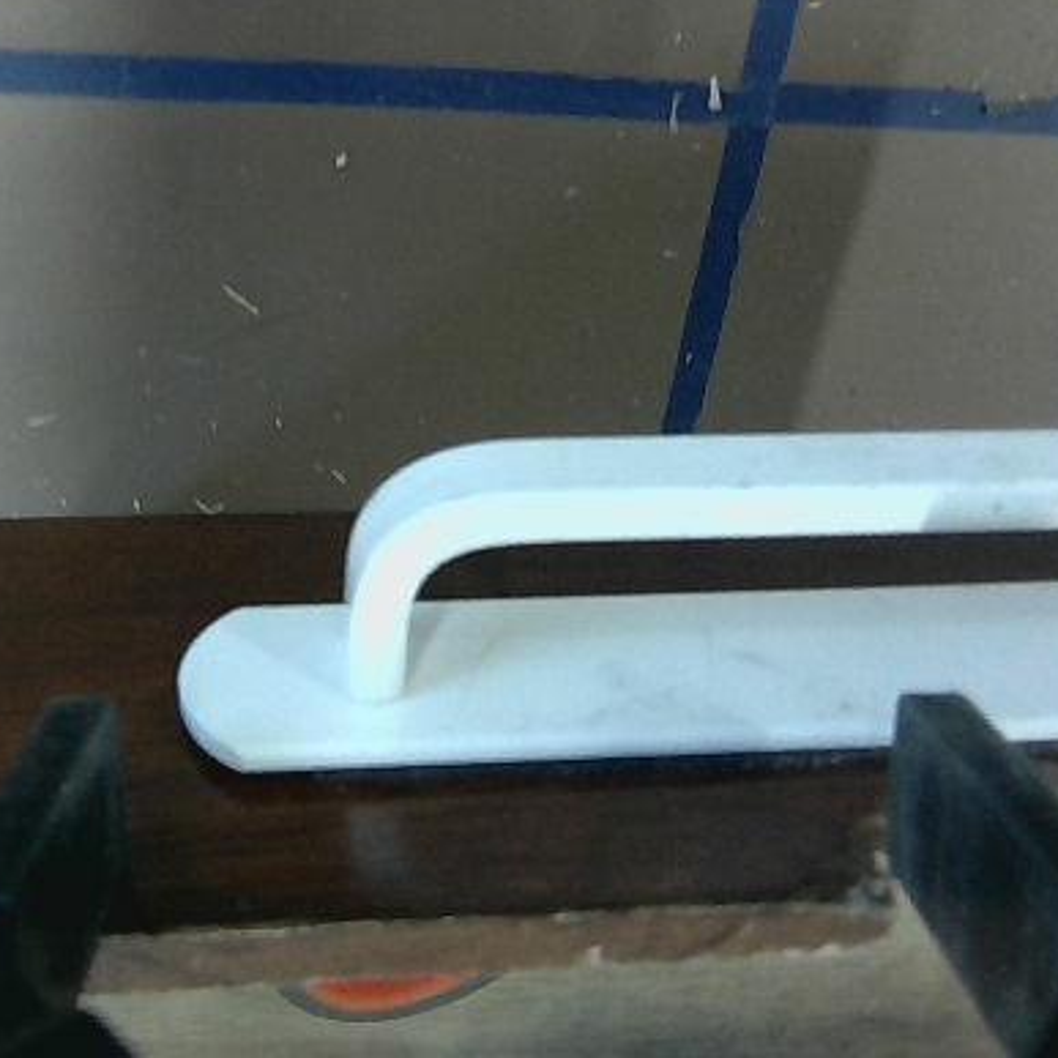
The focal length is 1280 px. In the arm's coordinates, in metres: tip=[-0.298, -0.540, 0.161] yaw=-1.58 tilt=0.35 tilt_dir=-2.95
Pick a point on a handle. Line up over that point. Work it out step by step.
Handle: pixel (742, 485)
Where the gripper would land: (423, 200)
Gap right in the image: about 0.030 m
Gap up in the image: about 0.024 m, after correcting for the viewing angle (in raw pixels, the point is below the landing spot)
Image right, in the arm's axes = (cos(yaw), sin(yaw)) = (cos(-1.58), sin(-1.58)) = (-0.009, -1.000)
Image up, in the arm's axes = (-sin(yaw), cos(yaw)) = (1.000, -0.009)
Move = gap right * image right + gap up * image up = 0.030 * (-0.009, -1.000) + 0.024 * (1.000, -0.009) = (0.024, -0.030) m
Target = tip + move = (-0.298, -0.540) + (0.024, -0.030) = (-0.274, -0.570) m
Length of the move = sqrt(0.024^2 + (-0.030)^2) = 0.038 m
Lined up before moving (within 0.02 m)? 0.038 >= 0.02, so no
